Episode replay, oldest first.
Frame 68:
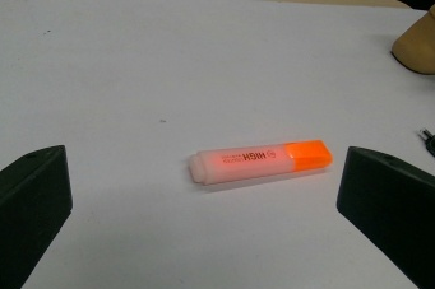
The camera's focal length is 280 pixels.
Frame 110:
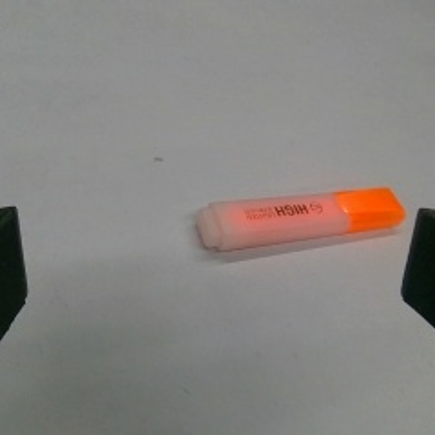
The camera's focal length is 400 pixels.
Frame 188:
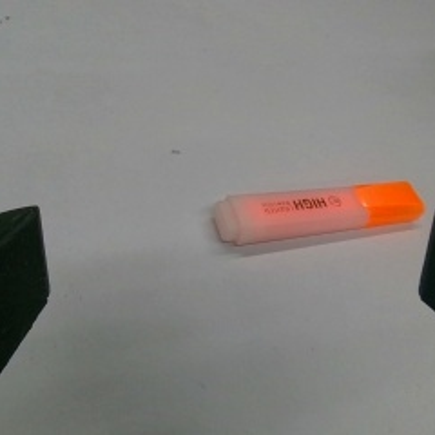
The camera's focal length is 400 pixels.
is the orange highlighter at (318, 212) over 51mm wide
no
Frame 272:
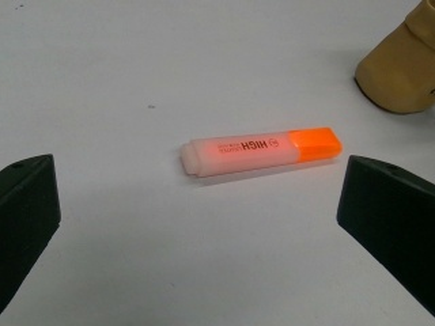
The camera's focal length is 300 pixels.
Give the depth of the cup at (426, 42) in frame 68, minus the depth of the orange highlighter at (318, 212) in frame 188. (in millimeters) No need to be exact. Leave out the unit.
154
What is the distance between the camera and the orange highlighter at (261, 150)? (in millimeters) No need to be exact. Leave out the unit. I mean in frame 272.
197
